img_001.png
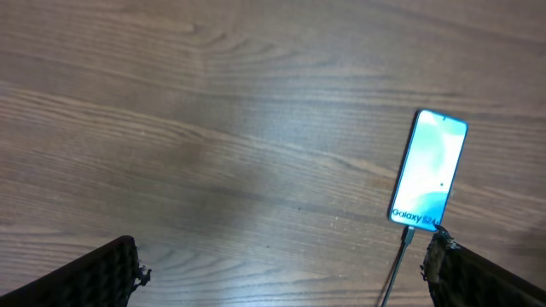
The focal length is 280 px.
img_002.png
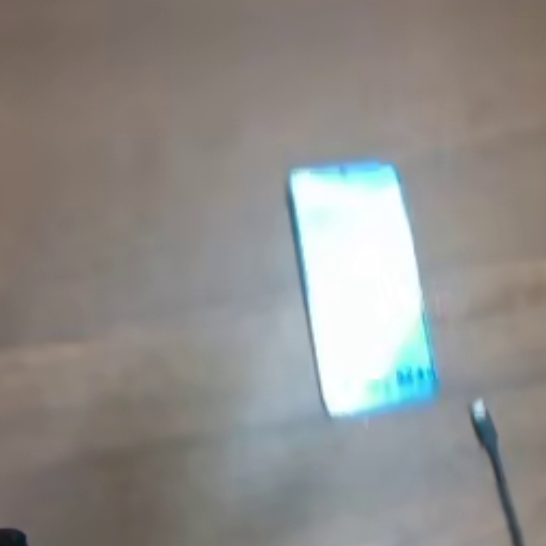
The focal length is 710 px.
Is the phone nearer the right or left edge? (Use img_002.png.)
Right
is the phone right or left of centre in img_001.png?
Right
